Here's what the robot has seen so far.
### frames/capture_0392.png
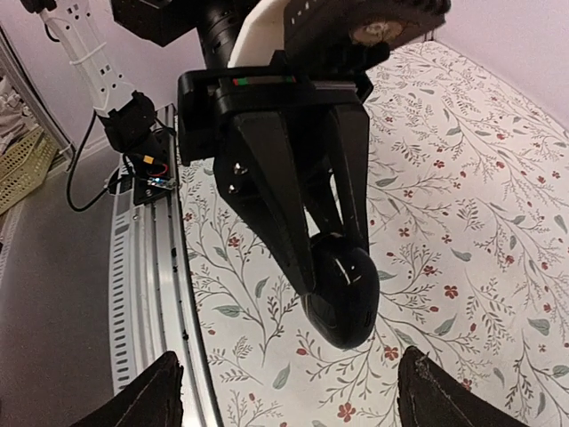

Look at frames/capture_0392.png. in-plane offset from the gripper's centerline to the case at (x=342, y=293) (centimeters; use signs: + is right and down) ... [+2, -1]
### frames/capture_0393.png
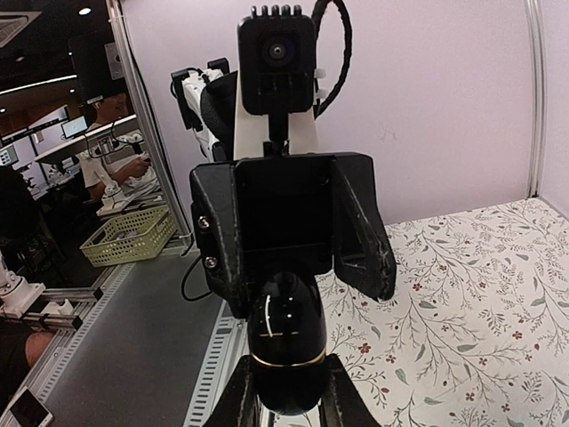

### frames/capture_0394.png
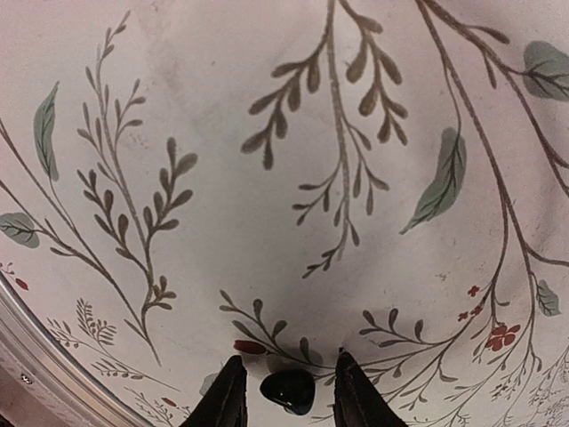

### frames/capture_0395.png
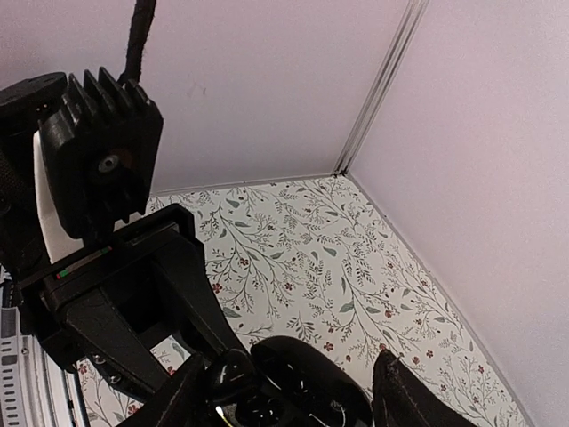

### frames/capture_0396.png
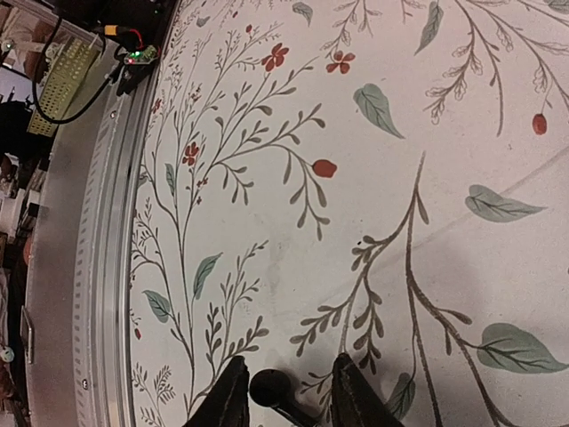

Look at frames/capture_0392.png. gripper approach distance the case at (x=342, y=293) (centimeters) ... 3
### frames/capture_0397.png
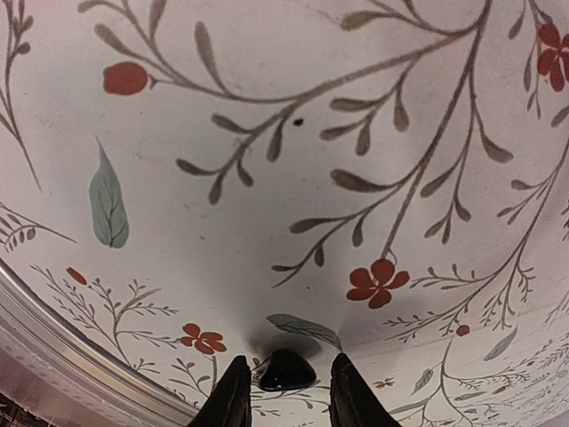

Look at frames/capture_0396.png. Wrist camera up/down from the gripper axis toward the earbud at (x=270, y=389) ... down
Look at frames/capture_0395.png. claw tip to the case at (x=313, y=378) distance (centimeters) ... 1
